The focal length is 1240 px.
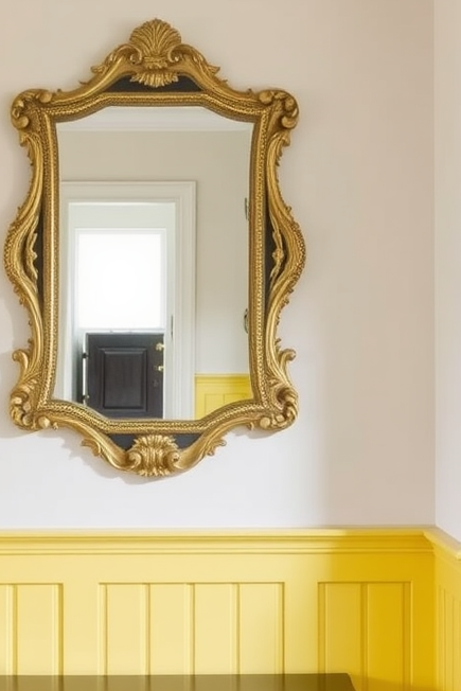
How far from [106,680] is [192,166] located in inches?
49.7

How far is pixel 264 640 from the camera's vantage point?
3.03 m

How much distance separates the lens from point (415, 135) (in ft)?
10.3

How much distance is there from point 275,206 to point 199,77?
360 mm

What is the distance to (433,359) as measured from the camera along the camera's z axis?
122 inches

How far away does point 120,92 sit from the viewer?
3.06 metres

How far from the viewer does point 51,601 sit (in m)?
2.99

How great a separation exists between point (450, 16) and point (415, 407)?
92 centimetres

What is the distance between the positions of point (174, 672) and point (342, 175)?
1.30m

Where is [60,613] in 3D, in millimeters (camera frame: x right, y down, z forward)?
(-417, 659, 2991)

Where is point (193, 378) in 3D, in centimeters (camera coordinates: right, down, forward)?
(-9, 8, 304)

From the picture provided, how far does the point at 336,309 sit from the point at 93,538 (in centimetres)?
82

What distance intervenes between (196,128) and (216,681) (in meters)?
1.34

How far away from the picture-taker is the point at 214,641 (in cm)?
302

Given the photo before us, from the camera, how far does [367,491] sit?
3083 mm

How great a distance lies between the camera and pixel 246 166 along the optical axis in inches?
122

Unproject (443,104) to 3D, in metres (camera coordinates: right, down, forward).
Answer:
(0.51, -0.57, 3.06)

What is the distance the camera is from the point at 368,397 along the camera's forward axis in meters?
3.10
